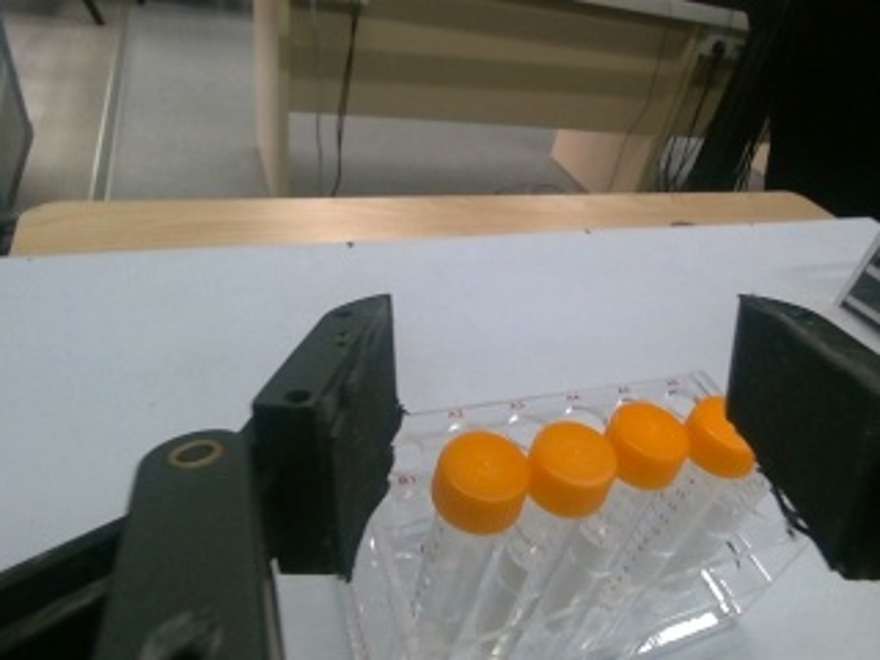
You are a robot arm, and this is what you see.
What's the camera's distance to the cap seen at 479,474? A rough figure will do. 13 centimeters
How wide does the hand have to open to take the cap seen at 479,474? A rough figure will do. 2 centimeters
